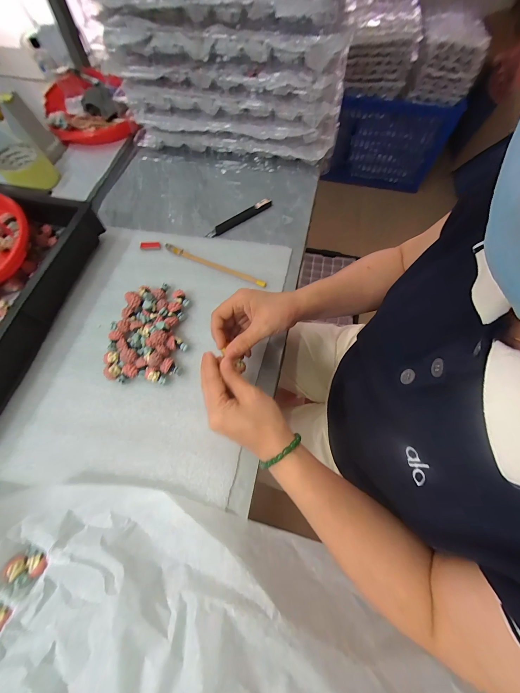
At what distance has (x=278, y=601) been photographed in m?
0.236

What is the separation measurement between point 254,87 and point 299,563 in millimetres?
678

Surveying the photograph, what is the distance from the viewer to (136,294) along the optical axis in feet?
1.234

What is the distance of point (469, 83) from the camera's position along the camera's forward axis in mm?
1285

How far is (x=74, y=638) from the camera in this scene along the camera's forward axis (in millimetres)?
228

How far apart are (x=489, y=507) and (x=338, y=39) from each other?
581 mm

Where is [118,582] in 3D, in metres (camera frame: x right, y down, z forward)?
(-0.134, 0.223, 0.239)

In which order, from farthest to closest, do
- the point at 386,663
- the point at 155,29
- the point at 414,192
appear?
the point at 414,192, the point at 155,29, the point at 386,663

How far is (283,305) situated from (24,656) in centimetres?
40.4

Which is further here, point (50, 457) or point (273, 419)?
point (50, 457)

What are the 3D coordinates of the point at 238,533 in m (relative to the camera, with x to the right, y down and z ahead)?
(-0.024, 0.201, 0.272)

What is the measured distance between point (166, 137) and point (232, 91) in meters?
0.160

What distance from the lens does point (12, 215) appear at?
15.64 inches

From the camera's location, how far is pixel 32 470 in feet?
0.978

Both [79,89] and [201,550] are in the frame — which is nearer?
[201,550]

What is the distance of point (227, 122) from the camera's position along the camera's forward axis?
0.465 metres

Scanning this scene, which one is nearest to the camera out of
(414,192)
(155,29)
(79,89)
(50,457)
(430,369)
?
(430,369)

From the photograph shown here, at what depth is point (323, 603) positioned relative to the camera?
251 mm

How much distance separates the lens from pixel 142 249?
0.434 meters

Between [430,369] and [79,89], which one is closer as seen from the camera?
[430,369]

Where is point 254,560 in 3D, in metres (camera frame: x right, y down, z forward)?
(-0.006, 0.217, 0.256)

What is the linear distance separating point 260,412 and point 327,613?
0.682 feet

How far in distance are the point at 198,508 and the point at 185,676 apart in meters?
0.119
